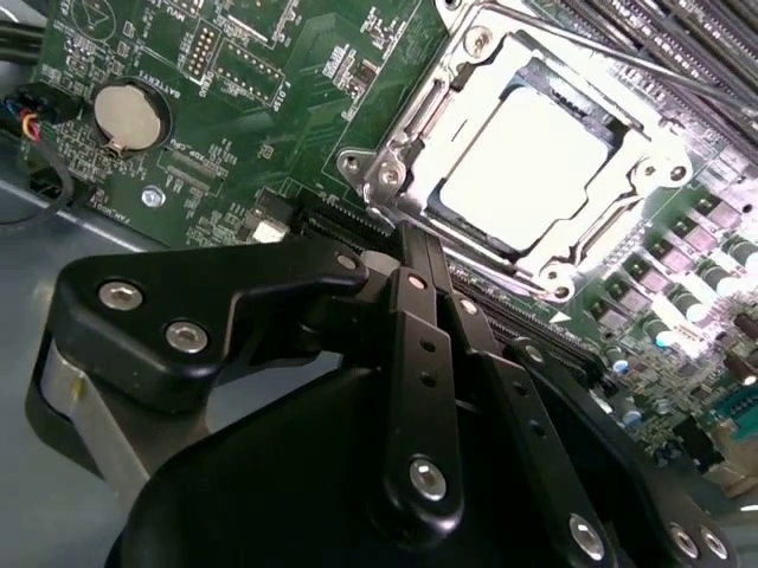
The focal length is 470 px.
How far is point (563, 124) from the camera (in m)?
0.14
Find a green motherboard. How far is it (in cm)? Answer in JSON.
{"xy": [237, 107], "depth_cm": 14.7}
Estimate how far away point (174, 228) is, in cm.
16.8
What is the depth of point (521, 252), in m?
0.17
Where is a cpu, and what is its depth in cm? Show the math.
Pixel: (521, 167)
Edge pixels: (484, 231), (570, 116)
Span in the image = √((570 - 484)² + (231 - 116)²) = 144 px
Actual span ≈ 4.3 cm
Depth = focal length × actual span / span in the image = 470 × 4.3 / 144 = 14.0 cm
